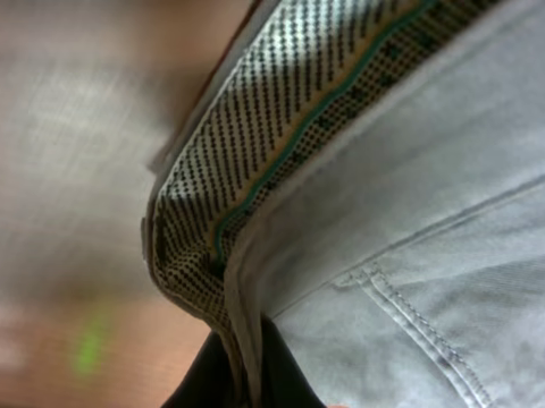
lens-to-point at (236, 339) distance = 0.078 m
viewer distance to the point at (362, 316) = 0.141 m
the point at (106, 164) camera range = 0.086 m
the point at (496, 162) depth (from camera) = 0.101 m
farther from camera (the point at (2, 351) vs the point at (136, 170)) = the point at (2, 351)
measured depth of the point at (404, 124) = 0.092 m
